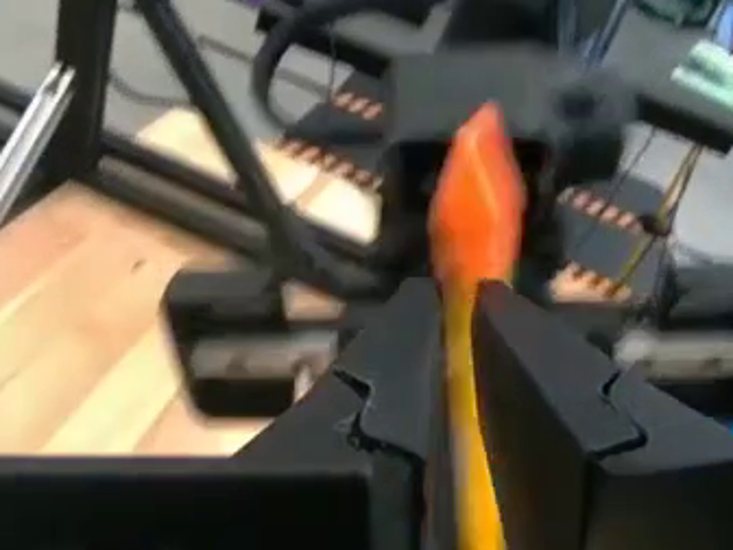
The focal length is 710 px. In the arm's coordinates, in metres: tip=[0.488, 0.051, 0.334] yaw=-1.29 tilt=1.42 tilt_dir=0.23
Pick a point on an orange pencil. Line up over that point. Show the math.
Orange pencil: pixel (470, 214)
Going straight down, the gripper lands: below the image
Gap right in the image ≈ 0.008 m
Gap up in the image ≈ 0.038 m
Image right, in the arm's axes = (cos(yaw), sin(yaw)) = (cos(-1.29), sin(-1.29)) = (0.277, -0.961)
Image up, in the arm's axes = (-sin(yaw), cos(yaw)) = (0.961, 0.277)
Move = gap right × image right + gap up × image up = 0.008 × (0.277, -0.961) + 0.038 × (0.961, 0.277) = (0.039, 0.003) m
New position = tip + move = (0.488, 0.051) + (0.039, 0.003) = (0.527, 0.054) m
Length of the move = √(0.039² + 0.003²) = 0.039 m
Lined up before the move (within 0.02 m)? 0.039 ≥ 0.02, so no
